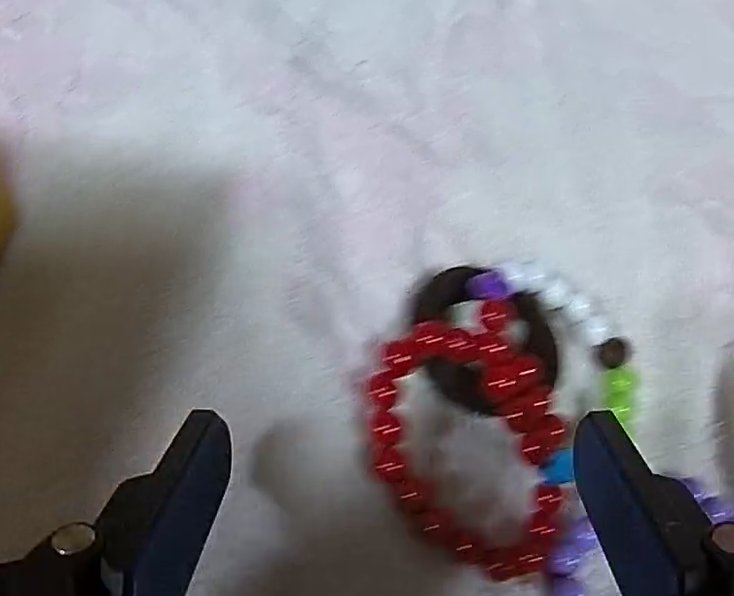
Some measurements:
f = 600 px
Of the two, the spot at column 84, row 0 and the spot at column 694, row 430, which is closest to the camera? spot at column 694, row 430
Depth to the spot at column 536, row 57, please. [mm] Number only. 243
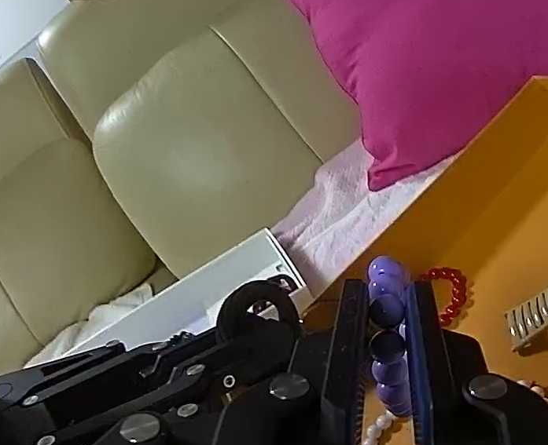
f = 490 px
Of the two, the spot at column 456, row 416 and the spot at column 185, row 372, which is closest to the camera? spot at column 456, row 416
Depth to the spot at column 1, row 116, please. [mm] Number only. 776
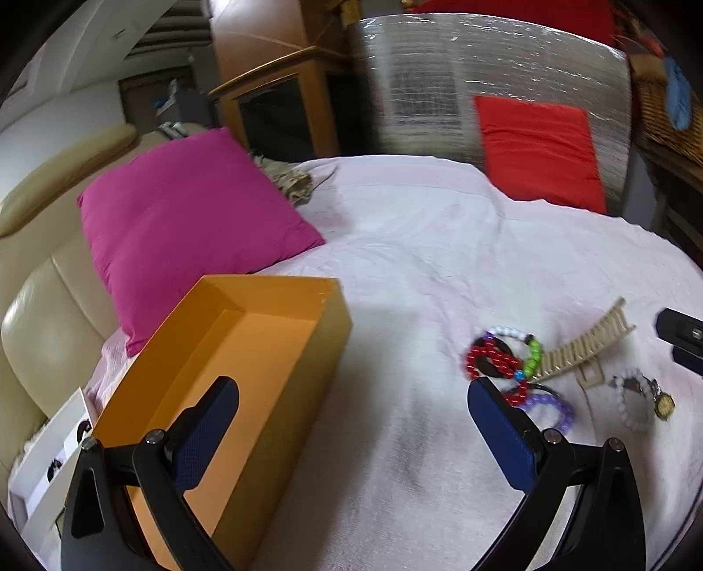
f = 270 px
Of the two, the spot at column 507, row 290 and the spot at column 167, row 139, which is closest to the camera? spot at column 507, row 290
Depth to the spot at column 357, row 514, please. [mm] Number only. 144
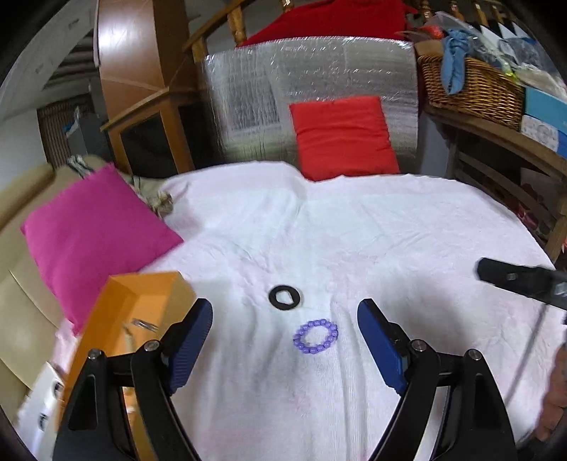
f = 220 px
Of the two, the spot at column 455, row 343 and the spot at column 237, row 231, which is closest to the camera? spot at column 455, row 343
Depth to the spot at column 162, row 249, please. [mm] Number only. 481
